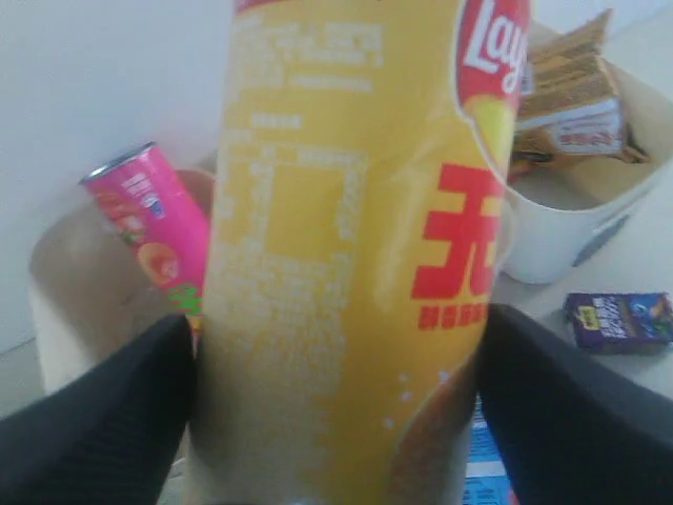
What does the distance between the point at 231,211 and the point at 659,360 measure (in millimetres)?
509

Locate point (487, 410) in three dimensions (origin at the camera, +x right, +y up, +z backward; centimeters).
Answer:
(3.1, -3.7, -10.7)

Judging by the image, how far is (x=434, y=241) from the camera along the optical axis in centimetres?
9.2

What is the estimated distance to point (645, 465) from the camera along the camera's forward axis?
6.0 cm

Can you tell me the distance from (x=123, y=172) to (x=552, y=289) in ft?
1.353

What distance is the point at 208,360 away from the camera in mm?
102

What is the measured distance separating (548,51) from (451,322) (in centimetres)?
51.9

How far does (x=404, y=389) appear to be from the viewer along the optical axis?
0.308 feet

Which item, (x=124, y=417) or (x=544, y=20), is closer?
(x=124, y=417)

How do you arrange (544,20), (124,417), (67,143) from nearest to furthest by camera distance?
(124,417), (67,143), (544,20)

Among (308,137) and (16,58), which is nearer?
(308,137)

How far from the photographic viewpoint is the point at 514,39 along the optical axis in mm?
95

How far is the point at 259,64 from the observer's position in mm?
92

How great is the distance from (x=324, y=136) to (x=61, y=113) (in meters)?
0.376

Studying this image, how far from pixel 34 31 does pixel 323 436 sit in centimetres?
35.3

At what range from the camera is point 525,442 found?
9.1cm

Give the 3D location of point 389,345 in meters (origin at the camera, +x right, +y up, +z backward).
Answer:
(0.010, -0.020, -0.091)

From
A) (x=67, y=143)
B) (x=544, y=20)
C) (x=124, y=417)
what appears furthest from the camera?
(x=544, y=20)

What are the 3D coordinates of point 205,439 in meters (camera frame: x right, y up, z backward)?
(-0.026, -0.042, -0.104)

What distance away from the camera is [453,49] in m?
0.087

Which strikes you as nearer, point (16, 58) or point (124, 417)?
point (124, 417)

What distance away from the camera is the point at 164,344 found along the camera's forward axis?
10.2 centimetres
